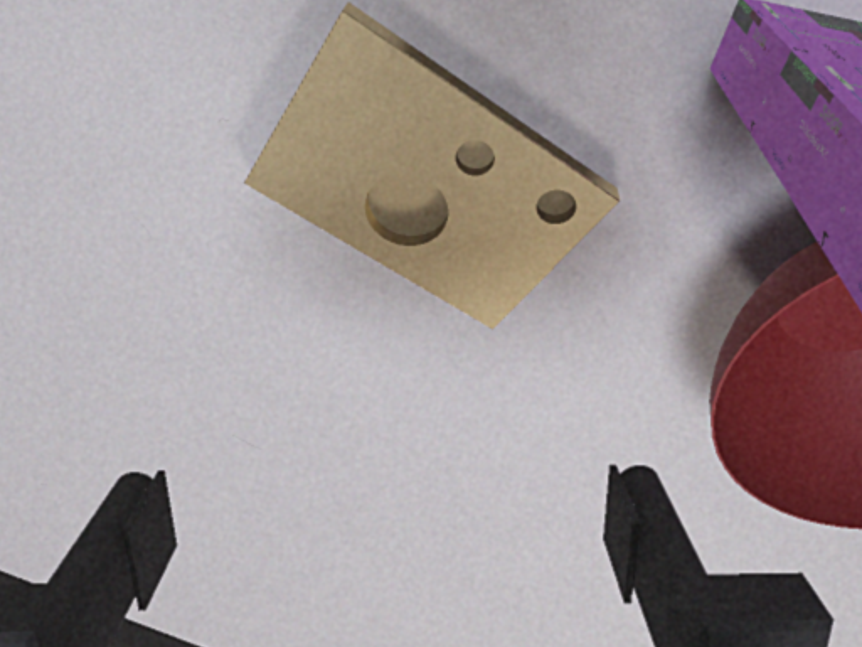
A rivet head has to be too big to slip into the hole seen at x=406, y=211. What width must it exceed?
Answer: about 3 cm
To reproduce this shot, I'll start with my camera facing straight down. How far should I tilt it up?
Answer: about 41 degrees
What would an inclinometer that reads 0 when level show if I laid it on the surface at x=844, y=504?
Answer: about 76 degrees
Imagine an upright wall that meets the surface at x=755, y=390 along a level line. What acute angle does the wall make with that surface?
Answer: about 37 degrees
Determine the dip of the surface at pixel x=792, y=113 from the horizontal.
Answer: about 90 degrees
